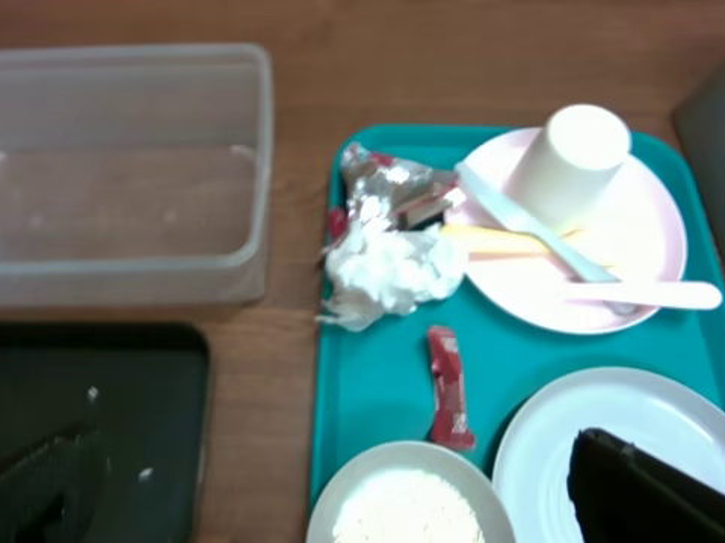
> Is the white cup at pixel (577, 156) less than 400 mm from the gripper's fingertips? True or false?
True.
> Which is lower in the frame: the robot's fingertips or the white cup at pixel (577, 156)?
The robot's fingertips.
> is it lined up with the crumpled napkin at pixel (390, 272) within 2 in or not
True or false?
False.
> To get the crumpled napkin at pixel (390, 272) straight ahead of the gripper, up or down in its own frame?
Down.
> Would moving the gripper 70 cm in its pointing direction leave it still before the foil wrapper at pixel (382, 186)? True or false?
False.
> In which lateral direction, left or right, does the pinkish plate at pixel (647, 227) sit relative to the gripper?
Right.
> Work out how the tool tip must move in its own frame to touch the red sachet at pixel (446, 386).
7.5 cm right, 15.0 cm down and 20.2 cm forward.
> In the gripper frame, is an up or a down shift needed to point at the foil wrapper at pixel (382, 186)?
Down.
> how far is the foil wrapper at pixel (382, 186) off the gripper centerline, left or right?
3.6 cm right.
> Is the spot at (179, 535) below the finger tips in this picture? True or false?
True.
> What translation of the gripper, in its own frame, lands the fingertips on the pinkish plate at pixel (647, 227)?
25.2 cm right, 6.9 cm down and 30.3 cm forward.
